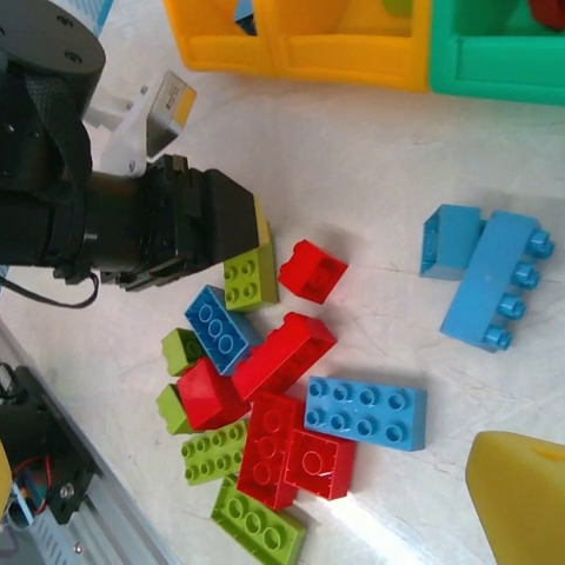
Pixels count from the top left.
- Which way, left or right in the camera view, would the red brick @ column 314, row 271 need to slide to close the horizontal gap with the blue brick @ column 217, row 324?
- Left.
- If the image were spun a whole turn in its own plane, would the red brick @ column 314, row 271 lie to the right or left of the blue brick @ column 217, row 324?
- Right.
